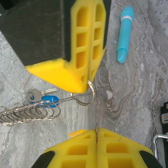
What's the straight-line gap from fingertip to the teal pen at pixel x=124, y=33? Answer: 36.9 cm
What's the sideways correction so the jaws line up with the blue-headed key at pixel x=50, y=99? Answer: left: 7.5 cm
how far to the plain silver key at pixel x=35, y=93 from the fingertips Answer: 16.8 cm
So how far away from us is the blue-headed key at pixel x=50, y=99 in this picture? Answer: 22.5 cm
